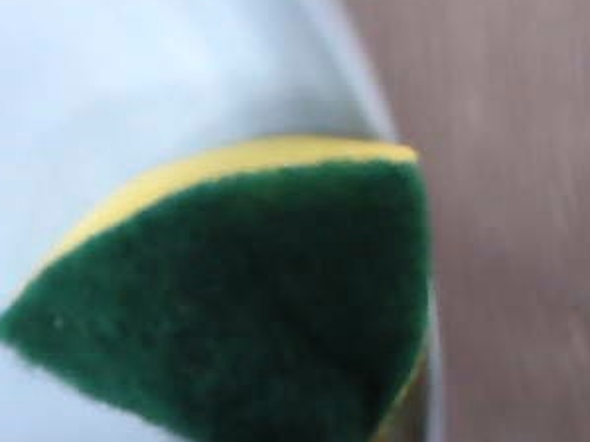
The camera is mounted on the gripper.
> Straight-line distance, the cloth located at [247, 308] to the spot at pixel [561, 267]?
A. 0.178 m B. 0.117 m C. 0.271 m
A.
> Straight-line distance, the spot at pixel [579, 291] to the spot at pixel [557, 229]?
A. 0.010 m B. 0.020 m
B.
> Straight-line distance, the spot at pixel [435, 137] to the spot at pixel [196, 306]?
A. 0.083 m B. 0.175 m C. 0.039 m
B.
> Straight-line distance, the spot at pixel [170, 273] to the spot at pixel [563, 166]?
A. 0.332 m B. 0.194 m
B.
> What distance separates the cloth located at [247, 308] from the camera?
A. 0.182 m B. 0.279 m C. 0.119 m D. 0.078 m
C.
> Where along the depth axis is the spot at pixel [579, 291], counting from the camera?
A. 0.272 m B. 0.588 m
A.
> Give the depth of the spot at pixel [170, 273] relative to the camera.
A. 0.047 m B. 0.121 m C. 0.029 m D. 0.075 m
B.
> The spot at pixel [561, 267] is how far from the camera?
A. 0.436 m B. 0.273 m
B.
